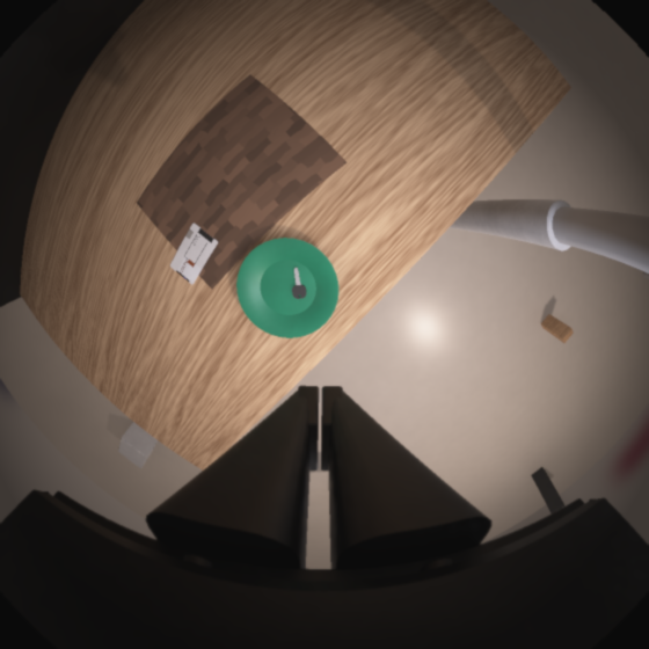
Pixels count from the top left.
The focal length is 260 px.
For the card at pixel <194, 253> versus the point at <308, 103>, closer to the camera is the point at <308, 103>.
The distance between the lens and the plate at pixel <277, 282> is 38 cm.
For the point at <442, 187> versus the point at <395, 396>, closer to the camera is the point at <442, 187>.
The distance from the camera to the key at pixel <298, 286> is 37 cm.
